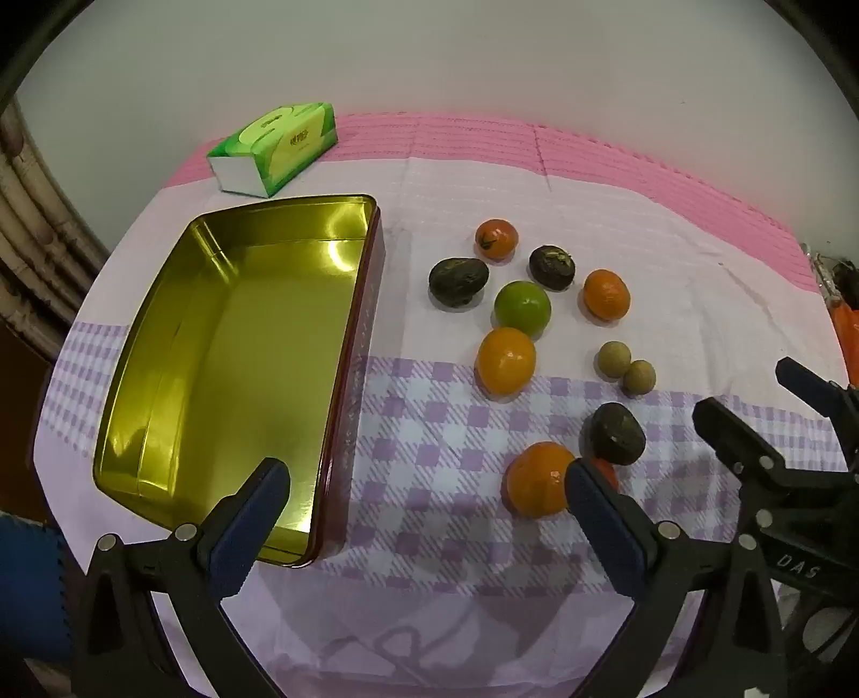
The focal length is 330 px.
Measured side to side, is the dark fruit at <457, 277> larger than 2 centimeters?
yes
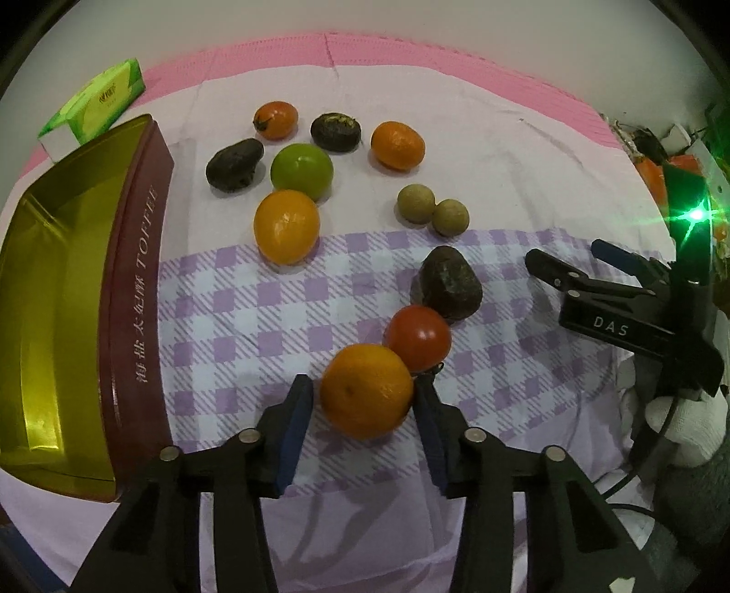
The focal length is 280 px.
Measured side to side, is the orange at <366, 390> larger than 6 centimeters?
no
